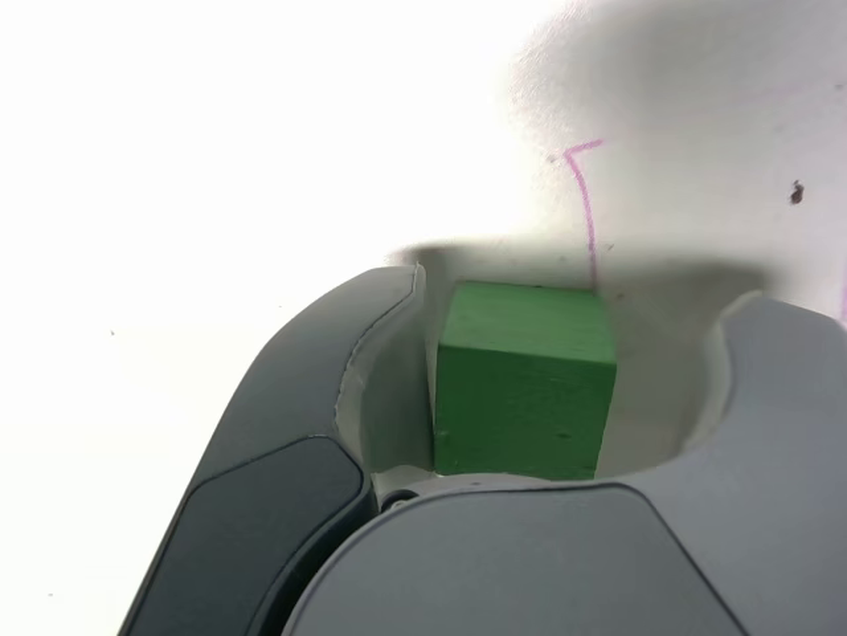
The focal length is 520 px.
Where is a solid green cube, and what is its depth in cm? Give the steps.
Position in the image: (527, 365)
Endpoints: (437, 377), (613, 385)
Span in the image = √((613 - 437)² + (385 - 377)²) = 176 px
Real span ≈ 3.9 cm
Depth = focal length × real span / span in the image = 520 × 3.9 / 176 = 11.5 cm
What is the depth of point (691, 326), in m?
0.145
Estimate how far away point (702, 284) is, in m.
0.139
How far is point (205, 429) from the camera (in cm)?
20.5
